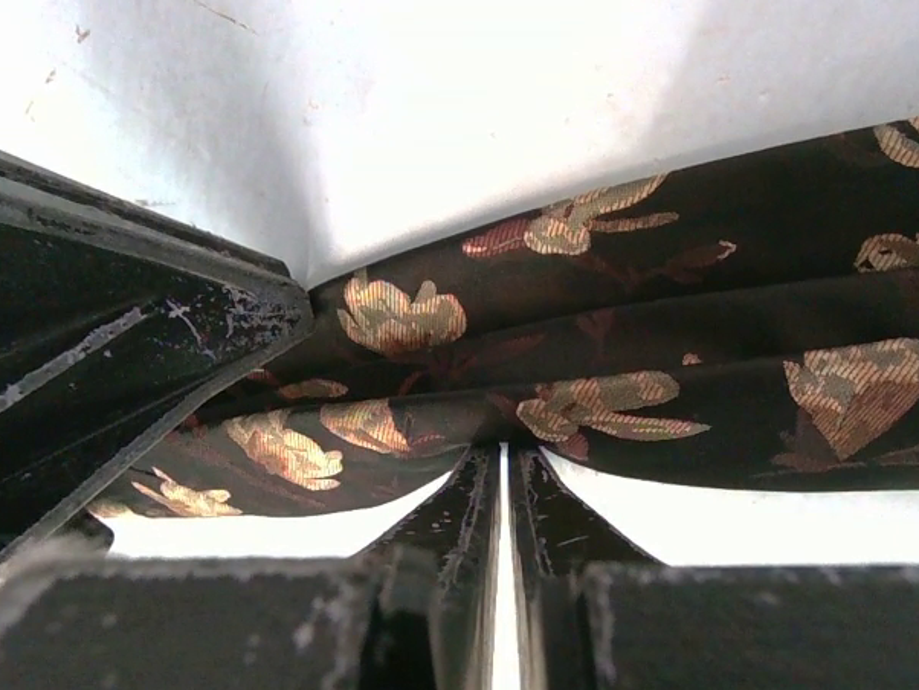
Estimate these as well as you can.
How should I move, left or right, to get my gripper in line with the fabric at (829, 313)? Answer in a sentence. To grasp the fabric at (829, 313), the jaws have to slide right.
